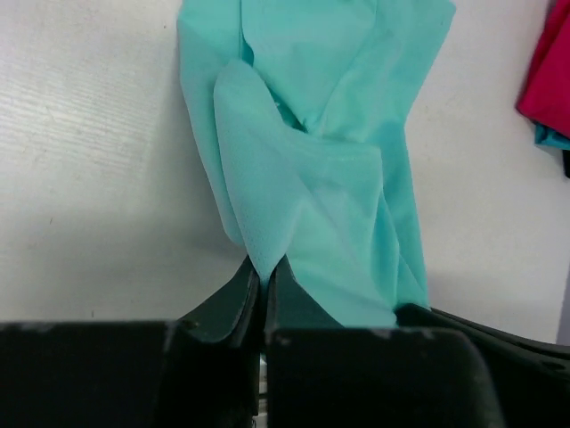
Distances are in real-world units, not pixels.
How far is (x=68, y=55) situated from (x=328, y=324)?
228 mm

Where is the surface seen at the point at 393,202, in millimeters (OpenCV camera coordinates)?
(97, -13, 309)

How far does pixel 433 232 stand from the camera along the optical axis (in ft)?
1.293

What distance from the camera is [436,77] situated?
0.373m

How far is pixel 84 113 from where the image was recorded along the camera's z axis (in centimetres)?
21.6

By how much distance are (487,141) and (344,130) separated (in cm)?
24.9

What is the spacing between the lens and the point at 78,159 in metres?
0.217

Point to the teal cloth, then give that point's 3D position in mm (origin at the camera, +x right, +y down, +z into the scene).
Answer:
(312, 178), at (21, -29, 256)

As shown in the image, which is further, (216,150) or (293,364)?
(216,150)

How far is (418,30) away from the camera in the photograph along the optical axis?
326 mm

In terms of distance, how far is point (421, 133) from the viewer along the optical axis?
36.9cm

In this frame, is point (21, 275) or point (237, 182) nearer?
point (237, 182)

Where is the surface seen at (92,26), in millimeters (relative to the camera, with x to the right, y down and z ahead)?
(-118, -118, 214)

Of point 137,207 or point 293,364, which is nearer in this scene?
point 293,364

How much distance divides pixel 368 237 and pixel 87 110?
0.212 meters

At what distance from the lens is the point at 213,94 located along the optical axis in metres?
0.221

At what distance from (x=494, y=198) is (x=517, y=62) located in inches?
6.98

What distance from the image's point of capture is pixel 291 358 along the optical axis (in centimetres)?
3.1
